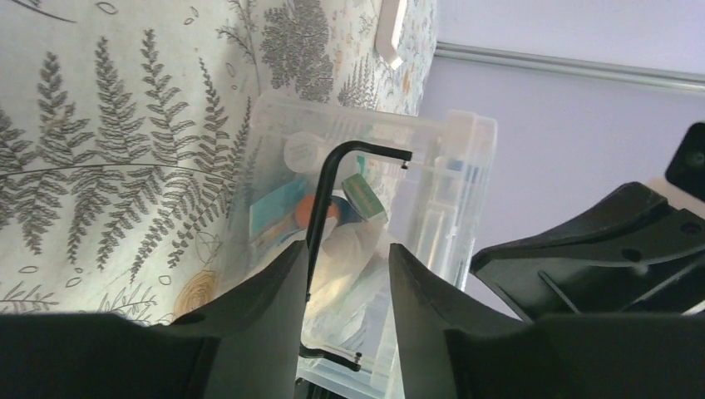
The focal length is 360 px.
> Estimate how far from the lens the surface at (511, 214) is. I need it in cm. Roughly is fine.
84 centimeters
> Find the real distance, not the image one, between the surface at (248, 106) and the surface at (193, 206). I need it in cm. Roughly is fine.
6 centimeters
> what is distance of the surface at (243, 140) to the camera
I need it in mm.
206 millimeters
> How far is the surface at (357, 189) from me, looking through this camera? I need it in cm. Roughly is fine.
25 centimeters
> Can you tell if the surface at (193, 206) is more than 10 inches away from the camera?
no
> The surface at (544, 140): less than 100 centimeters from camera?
yes
